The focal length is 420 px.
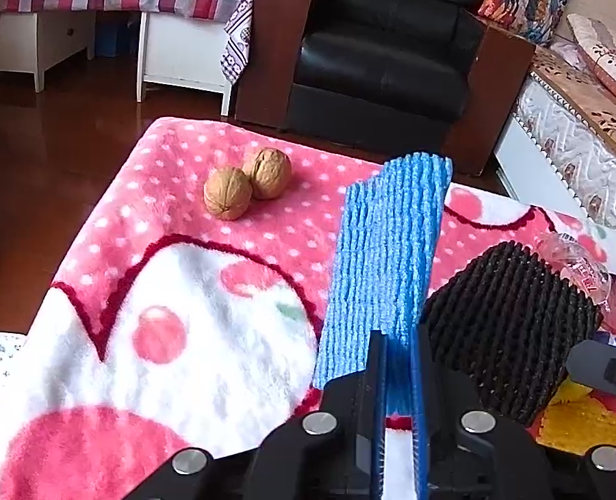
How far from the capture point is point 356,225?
153 millimetres

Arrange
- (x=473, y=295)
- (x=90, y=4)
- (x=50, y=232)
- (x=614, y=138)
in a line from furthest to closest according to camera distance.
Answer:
(x=90, y=4) > (x=50, y=232) > (x=614, y=138) > (x=473, y=295)

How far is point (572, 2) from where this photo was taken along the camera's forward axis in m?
1.37

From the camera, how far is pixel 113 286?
213 millimetres

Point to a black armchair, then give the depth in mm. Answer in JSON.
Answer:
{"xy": [396, 49], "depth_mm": 1254}

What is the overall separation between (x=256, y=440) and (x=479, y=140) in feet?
4.52

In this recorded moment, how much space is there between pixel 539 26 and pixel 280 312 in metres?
1.76

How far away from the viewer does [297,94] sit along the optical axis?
4.255 ft

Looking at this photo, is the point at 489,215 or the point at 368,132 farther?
the point at 368,132

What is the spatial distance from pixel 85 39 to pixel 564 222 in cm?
206.7

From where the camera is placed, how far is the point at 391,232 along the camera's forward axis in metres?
0.14

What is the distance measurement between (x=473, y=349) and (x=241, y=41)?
1.26 meters

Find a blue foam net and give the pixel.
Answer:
[386, 271]

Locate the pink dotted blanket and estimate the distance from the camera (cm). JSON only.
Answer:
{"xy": [143, 330], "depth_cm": 20.1}

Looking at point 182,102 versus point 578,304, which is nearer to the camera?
point 578,304

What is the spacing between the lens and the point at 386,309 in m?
0.13

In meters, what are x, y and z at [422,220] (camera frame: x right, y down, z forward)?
(0.037, -0.009, 0.131)

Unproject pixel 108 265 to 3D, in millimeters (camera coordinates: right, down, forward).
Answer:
(-114, 10, 220)

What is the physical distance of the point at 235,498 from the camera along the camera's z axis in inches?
2.73

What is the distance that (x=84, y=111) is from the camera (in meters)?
1.35
